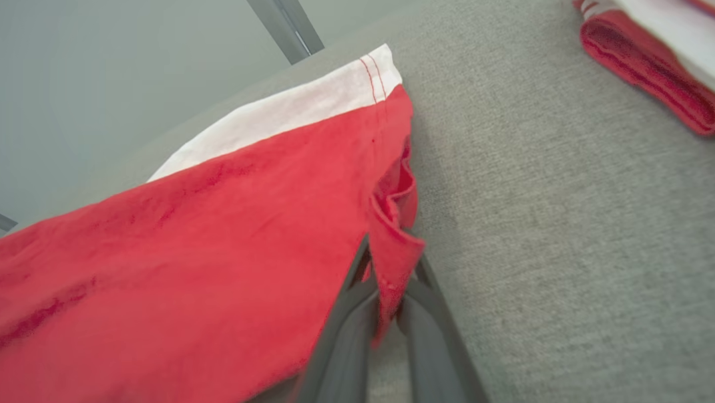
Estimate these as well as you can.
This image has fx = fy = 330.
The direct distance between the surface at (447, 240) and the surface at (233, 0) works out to 0.562 metres.
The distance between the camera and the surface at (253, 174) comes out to 0.171 metres.
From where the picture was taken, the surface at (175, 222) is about 0.174 metres away.
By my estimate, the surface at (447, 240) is 0.117 metres from the camera.
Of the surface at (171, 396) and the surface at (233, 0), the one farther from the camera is the surface at (233, 0).
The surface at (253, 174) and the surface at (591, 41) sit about 0.166 metres from each other.
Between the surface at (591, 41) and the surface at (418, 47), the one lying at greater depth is the surface at (418, 47).
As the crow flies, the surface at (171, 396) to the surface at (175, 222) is 0.087 metres.
